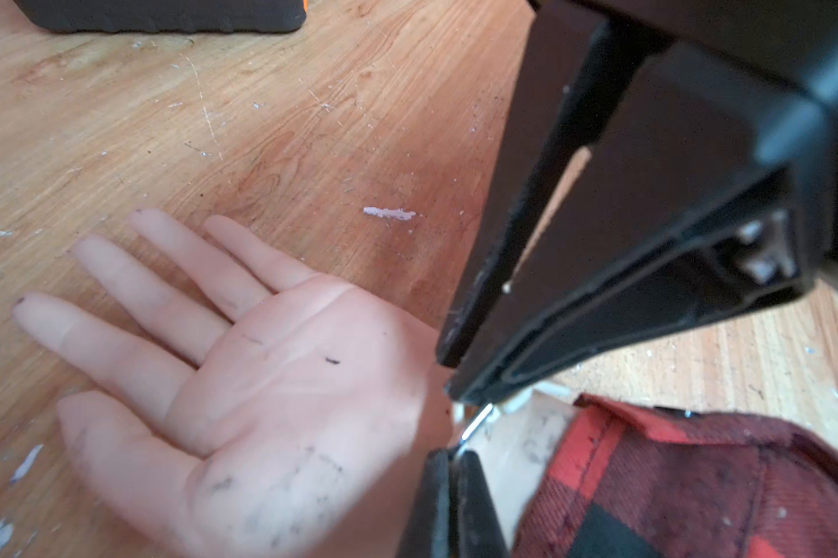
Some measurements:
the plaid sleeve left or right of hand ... right
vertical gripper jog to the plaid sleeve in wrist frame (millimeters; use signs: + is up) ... -9
